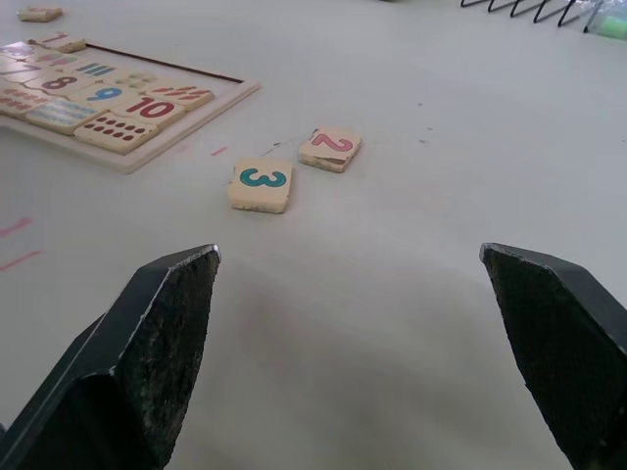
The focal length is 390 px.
### Tell me if the spot at (x=411, y=352) is nearer to the camera than 28 centimetres. Answer yes or no.
yes

### Tell me if the spot at (x=605, y=357) is nearer to the camera than 2.4 centimetres. Answer yes or no.
no

### Tell me if the spot at (x=388, y=242) is nearer to the camera than 10 centimetres. Answer yes or no.
no

### Tell me if the spot at (x=220, y=196) is nearer to the camera than 10 centimetres. Answer yes or no.
no

### Tell me if the spot at (x=296, y=140) is nearer to the camera than 9 centimetres. Answer yes or no.
no

### Tell me if the spot at (x=23, y=255) is nearer to the camera than 6 centimetres. Answer yes or no.
no

